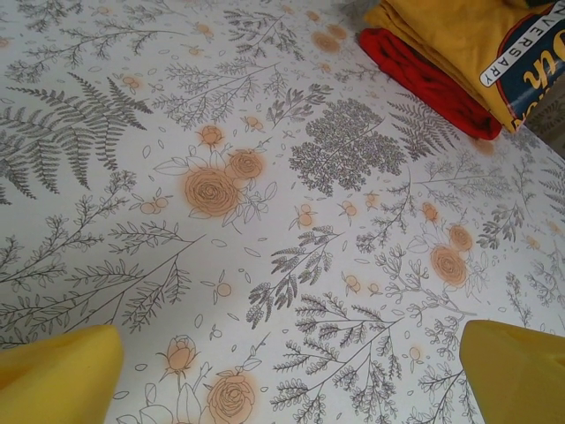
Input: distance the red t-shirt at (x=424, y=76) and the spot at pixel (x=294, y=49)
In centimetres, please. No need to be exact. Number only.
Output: 17
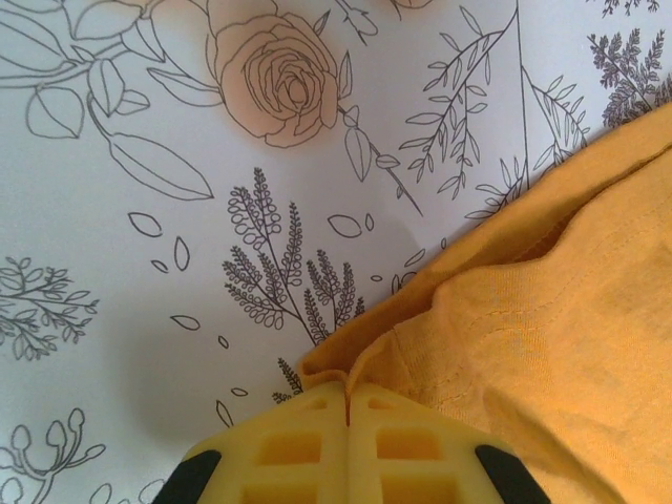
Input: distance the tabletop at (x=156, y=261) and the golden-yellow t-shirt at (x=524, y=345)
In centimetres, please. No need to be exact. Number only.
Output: 10
